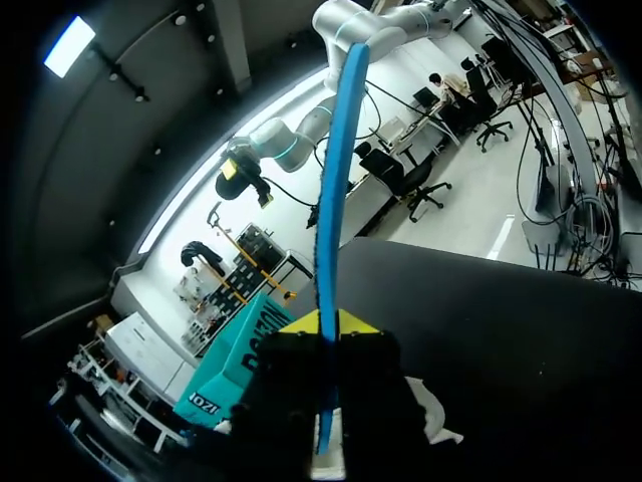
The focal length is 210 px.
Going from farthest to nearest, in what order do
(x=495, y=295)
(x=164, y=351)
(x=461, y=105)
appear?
1. (x=461, y=105)
2. (x=164, y=351)
3. (x=495, y=295)

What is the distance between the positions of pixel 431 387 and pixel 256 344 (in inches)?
14.31

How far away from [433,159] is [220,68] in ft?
12.389

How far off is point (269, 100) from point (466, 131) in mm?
3409

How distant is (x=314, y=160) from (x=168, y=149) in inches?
92.55

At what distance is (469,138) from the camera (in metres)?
2.697

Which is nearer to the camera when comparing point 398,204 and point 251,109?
point 251,109

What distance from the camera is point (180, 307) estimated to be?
2872 millimetres

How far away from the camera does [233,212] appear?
295.7cm

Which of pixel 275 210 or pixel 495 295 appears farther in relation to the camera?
pixel 275 210

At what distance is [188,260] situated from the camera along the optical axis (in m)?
2.221

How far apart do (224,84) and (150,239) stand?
257.8 centimetres

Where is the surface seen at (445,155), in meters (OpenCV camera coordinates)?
(2.110, -1.424, 3.085)

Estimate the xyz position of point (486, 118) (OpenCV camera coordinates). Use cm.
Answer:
(215.8, -157.7, 189.2)

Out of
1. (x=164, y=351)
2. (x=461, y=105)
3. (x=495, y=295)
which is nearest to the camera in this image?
(x=495, y=295)

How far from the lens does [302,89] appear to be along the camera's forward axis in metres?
2.805

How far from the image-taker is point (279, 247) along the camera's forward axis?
2840 mm

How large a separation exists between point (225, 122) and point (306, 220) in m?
1.984

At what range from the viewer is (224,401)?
0.269 meters

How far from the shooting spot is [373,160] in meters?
2.387

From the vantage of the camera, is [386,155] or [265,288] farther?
[265,288]

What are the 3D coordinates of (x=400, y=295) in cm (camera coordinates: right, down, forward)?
(14.3, 11.3, 37.4)

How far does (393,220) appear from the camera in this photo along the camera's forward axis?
2921mm
